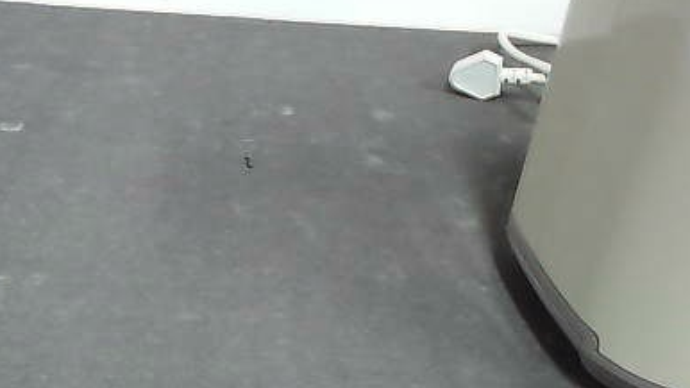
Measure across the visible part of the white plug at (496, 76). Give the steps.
Real span ≈ 3.0 cm
Endpoints: (489, 50), (501, 91)
Span in pixels = sqrt((501 - 489)^2 + (91 - 50)^2) = 43 px
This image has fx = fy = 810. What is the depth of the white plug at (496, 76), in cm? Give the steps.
Depth = focal length * real span / span in pixels = 810 * 3.0 / 43 = 56.5 cm
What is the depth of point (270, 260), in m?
0.390
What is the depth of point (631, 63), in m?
0.282
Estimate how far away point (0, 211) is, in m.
0.406
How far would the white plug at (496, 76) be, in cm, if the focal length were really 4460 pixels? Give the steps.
Depth = focal length * real span / span in pixels = 4460 * 3.0 / 43 = 311.2 cm
